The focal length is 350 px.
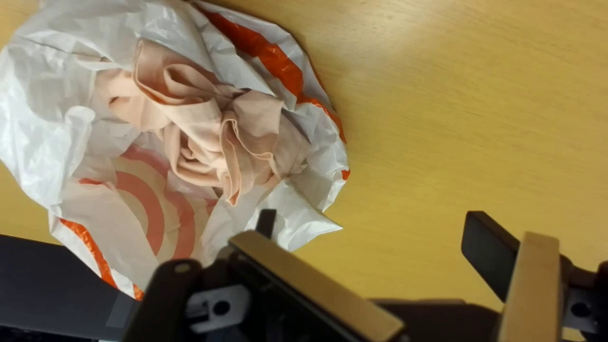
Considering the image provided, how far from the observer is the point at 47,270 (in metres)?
0.72

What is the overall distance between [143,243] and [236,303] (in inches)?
9.70

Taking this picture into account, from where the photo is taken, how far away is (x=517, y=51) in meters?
0.31

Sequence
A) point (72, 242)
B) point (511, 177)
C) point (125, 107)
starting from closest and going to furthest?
point (125, 107)
point (72, 242)
point (511, 177)

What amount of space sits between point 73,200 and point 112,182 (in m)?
0.05

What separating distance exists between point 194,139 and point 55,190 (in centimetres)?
12.9

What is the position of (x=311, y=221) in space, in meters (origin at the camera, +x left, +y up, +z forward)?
(-0.005, -0.043, 0.313)

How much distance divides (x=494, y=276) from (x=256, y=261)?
0.10 meters

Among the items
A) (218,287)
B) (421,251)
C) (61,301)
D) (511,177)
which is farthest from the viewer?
(61,301)

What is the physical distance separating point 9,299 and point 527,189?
92.6cm

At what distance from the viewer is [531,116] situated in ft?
1.19

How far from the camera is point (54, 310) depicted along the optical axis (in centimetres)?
69.9

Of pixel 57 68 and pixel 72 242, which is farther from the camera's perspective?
pixel 72 242

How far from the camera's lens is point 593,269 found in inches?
23.88

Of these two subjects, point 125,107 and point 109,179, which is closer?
point 125,107

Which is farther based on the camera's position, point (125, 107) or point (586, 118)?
point (586, 118)

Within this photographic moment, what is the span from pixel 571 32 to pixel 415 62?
12.4cm

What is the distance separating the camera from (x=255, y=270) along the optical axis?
0.10 m

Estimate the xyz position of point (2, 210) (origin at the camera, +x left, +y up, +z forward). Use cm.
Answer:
(55.3, -6.9, 63.6)

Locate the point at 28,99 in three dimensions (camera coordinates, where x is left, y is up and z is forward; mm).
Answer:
(200, 53, 251)

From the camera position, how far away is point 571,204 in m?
0.47

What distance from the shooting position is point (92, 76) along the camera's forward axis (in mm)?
268

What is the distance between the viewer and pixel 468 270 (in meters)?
0.66
